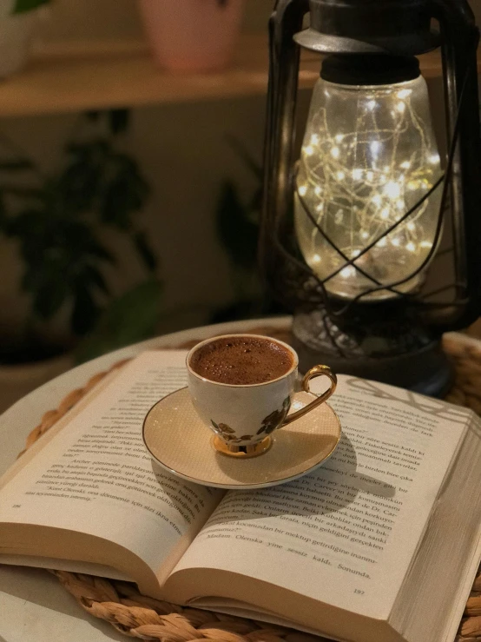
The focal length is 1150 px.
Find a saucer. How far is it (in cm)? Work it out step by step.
Location: (233, 473)
Opposite edges: (144, 441), (335, 446)
Span in pixels = √((335 − 144)² + (446 − 441)²) = 191 px
Actual span ≈ 11.3 cm
Distance from the camera = focal length × actual span ÷ span in pixels = 1150 × 11.3 ÷ 191 = 68.0 cm
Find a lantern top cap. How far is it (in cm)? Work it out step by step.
Location: (370, 69)
Opposite edges: (321, 69), (419, 69)
Span in pixels = 419 − 321 = 98 px
Actual span ≈ 6.1 cm
Distance from the camera = focal length × actual span ÷ span in pixels = 1150 × 6.1 ÷ 98 = 71.6 cm
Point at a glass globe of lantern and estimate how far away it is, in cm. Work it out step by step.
Location: (367, 185)
Opposite edges: (365, 298), (372, 86)
Span in pixels = √((372 − 365)² + (298 − 86)²) = 212 px
Actual span ≈ 13.9 cm
Distance from the camera = focal length × actual span ÷ span in pixels = 1150 × 13.9 ÷ 212 = 75.4 cm
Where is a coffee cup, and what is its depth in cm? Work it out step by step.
Location: (248, 390)
Opposite edges: (189, 388), (333, 390)
Span in pixels = √((333 − 189)² + (390 − 388)²) = 144 px
Actual span ≈ 8.3 cm
Distance from the camera = focal length × actual span ÷ span in pixels = 1150 × 8.3 ÷ 144 = 66.3 cm
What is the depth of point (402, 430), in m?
0.704
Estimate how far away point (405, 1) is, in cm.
68.9
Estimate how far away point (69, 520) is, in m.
0.627
